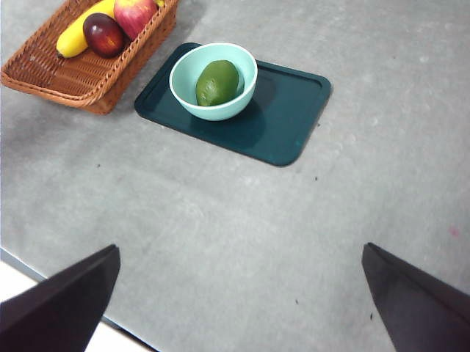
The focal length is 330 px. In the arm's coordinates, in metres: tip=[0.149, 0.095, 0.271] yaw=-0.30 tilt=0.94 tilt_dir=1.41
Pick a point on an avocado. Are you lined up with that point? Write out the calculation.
Avocado: pixel (218, 82)
Going straight down, the gripper lands at: (286, 335)
Offset right in the image ~ -0.066 m
Offset up in the image ~ 0.299 m
Image right, in the arm's axes = (cos(yaw), sin(yaw)) = (cos(-0.30), sin(-0.30)) = (0.955, -0.296)
Image up, in the arm's axes = (-sin(yaw), cos(yaw)) = (0.296, 0.955)
Move = offset right * image right + offset up * image up = -0.066 * (0.955, -0.296) + 0.299 * (0.296, 0.955) = (0.025, 0.305) m
Target = tip + move = (0.149, 0.095) + (0.025, 0.305) = (0.174, 0.400) m
Distance to move = sqrt(0.025**2 + 0.305**2) = 0.306 m
Lined up (within 0.02 m)? 0.306 >= 0.02, so no
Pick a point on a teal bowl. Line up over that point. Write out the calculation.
Teal bowl: pixel (185, 73)
Going straight down, the gripper lands at: (286, 335)
Offset right in the image ~ -0.115 m
Offset up in the image ~ 0.325 m
Image right, in the arm's axes = (cos(yaw), sin(yaw)) = (cos(-0.30), sin(-0.30)) = (0.955, -0.296)
Image up, in the arm's axes = (-sin(yaw), cos(yaw)) = (0.296, 0.955)
Move = offset right * image right + offset up * image up = -0.115 * (0.955, -0.296) + 0.325 * (0.296, 0.955) = (-0.014, 0.344) m
Target = tip + move = (0.149, 0.095) + (-0.014, 0.344) = (0.135, 0.439) m
Distance to move = sqrt((-0.014)**2 + 0.344**2) = 0.344 m
Lined up already (within 0.02 m)? 0.344 >= 0.02, so no
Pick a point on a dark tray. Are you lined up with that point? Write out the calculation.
Dark tray: pixel (294, 118)
Going straight down, the gripper lands at: (286, 335)
Offset right in the image ~ 0.029 m
Offset up in the image ~ 0.271 m
Image right, in the arm's axes = (cos(yaw), sin(yaw)) = (cos(-0.30), sin(-0.30)) = (0.955, -0.296)
Image up, in the arm's axes = (-sin(yaw), cos(yaw)) = (0.296, 0.955)
Move = offset right * image right + offset up * image up = 0.029 * (0.955, -0.296) + 0.271 * (0.296, 0.955) = (0.108, 0.250) m
Target = tip + move = (0.149, 0.095) + (0.108, 0.250) = (0.257, 0.345) m
Distance to move = sqrt(0.108**2 + 0.250**2) = 0.272 m
Lined up (within 0.02 m)? 0.272 >= 0.02, so no
